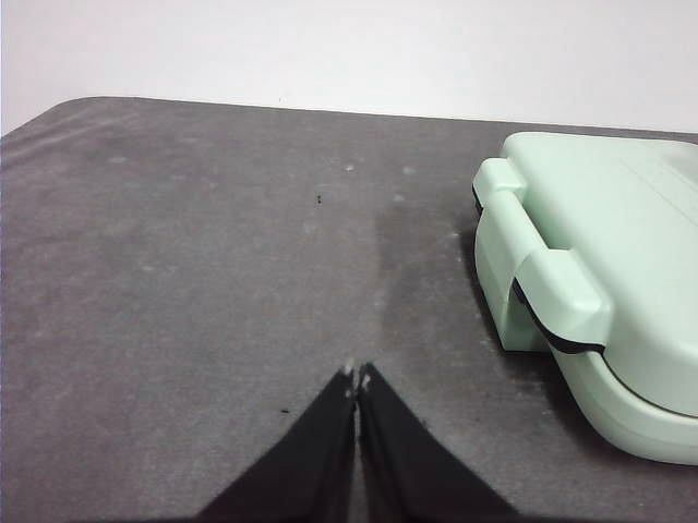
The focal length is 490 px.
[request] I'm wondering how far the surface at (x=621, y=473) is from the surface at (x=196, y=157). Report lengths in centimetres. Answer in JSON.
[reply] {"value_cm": 45.9}
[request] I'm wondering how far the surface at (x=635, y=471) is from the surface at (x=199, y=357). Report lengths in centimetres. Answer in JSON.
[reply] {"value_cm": 23.2}
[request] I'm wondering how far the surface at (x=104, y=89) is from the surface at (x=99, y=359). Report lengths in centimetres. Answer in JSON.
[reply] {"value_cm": 51.1}
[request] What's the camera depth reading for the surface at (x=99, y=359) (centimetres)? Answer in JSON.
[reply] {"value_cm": 27.6}
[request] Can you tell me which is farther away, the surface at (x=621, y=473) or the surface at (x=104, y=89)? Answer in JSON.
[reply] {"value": "surface at (x=104, y=89)"}
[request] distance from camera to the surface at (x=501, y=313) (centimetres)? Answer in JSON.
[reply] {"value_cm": 29.5}
